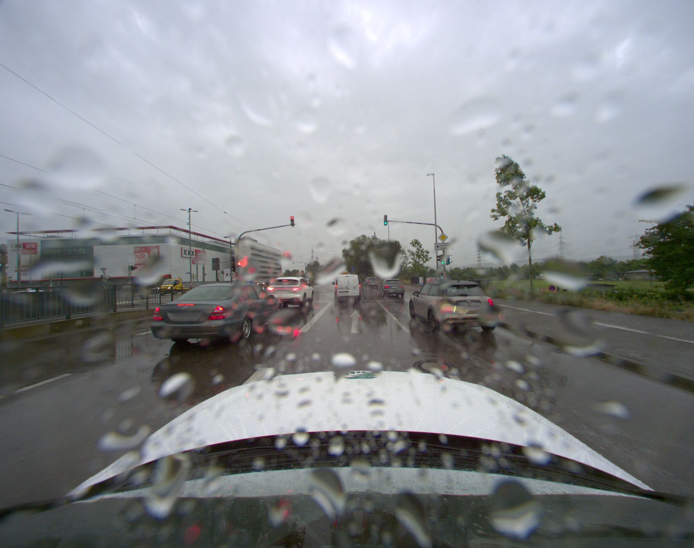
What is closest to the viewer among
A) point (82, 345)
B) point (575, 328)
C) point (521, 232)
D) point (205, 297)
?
point (205, 297)

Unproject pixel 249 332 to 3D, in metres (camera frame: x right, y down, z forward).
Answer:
(-2.62, 1.52, 6.64)

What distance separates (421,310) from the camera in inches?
326

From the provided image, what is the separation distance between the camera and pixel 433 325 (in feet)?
22.8

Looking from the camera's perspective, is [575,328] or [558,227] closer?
[575,328]

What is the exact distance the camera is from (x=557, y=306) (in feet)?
33.4

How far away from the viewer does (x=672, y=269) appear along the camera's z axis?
2625cm

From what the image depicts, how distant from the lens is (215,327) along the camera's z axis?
18.0 feet

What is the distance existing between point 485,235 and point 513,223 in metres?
5.48

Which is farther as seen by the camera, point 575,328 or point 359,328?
point 359,328

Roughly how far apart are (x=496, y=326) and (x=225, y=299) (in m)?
6.58

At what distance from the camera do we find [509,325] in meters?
7.63

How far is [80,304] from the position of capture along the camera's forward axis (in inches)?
314

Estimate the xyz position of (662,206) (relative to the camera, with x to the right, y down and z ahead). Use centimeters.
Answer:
(3373, -709, 2825)

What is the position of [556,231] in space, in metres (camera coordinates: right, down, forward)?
(10.61, -2.08, 13.48)

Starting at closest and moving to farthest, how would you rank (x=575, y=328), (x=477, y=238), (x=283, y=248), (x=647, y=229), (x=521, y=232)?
(x=575, y=328) < (x=283, y=248) < (x=521, y=232) < (x=477, y=238) < (x=647, y=229)

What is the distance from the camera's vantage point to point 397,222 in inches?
856

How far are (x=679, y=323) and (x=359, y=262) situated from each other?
71.2m

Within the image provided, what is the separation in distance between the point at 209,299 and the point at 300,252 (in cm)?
752

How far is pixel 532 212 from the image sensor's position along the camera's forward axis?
1539 centimetres

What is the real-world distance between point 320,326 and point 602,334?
23.2 feet

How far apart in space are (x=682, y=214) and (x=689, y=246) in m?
5.10

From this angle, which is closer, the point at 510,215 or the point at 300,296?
the point at 300,296
